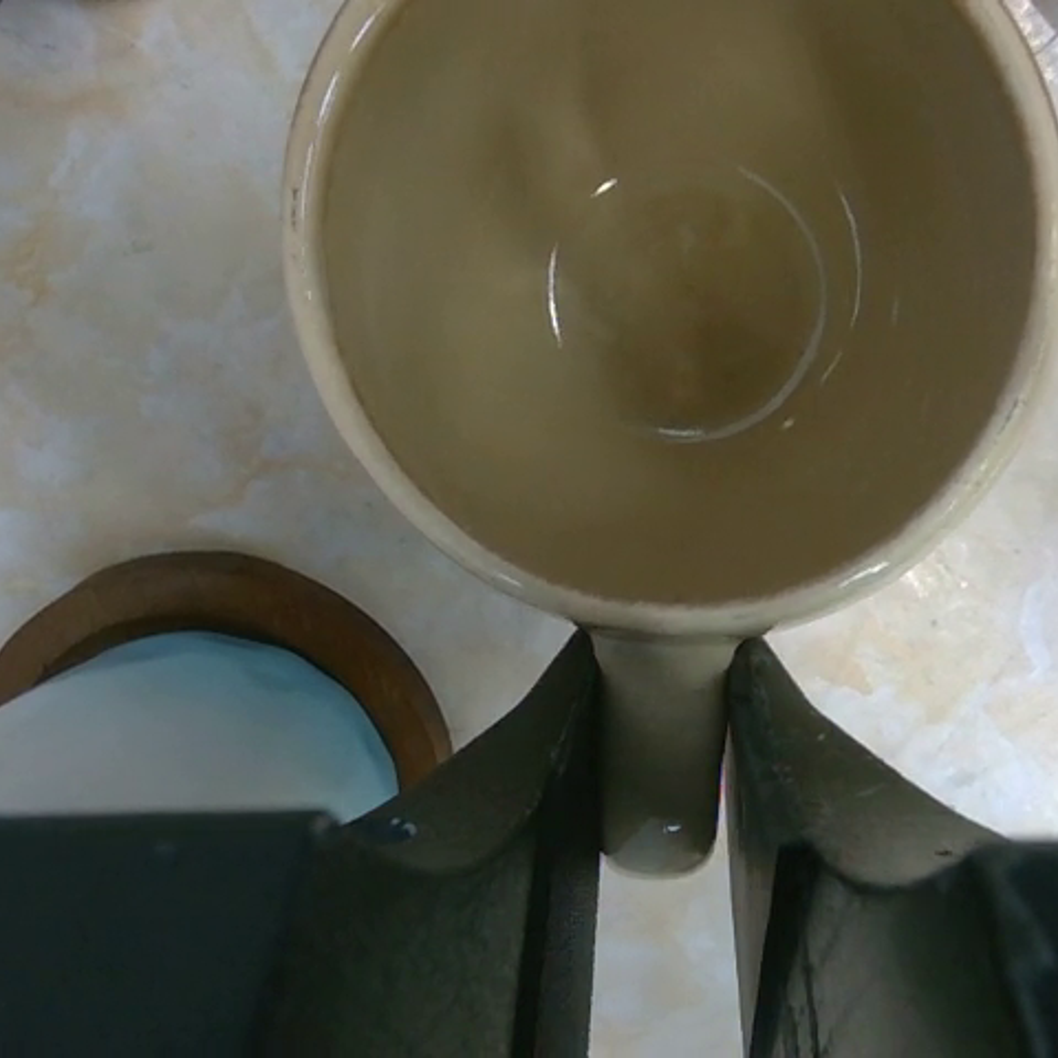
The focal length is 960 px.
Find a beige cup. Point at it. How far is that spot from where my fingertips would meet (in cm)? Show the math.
Where the fingertips would meet: at (668, 653), depth: about 14.9 cm
Beige cup: at (675, 241), depth: about 17.2 cm
Ahead = object depth - fingertip depth = 17.2 - 14.9 = 2.3 cm
Right of the fingertips: about 0.1 cm
Down from the fingertips: about -7.1 cm
Straight-line distance = sqrt(ahead^2 + right^2 + down^2) = sqrt(2.3^2 + 0.1^2 + (-7.1)^2) = 7.5 cm
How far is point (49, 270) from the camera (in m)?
0.196
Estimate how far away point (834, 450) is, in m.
0.143
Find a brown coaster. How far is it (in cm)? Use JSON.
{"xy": [228, 594], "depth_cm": 20.7}
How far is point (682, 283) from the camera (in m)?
0.175
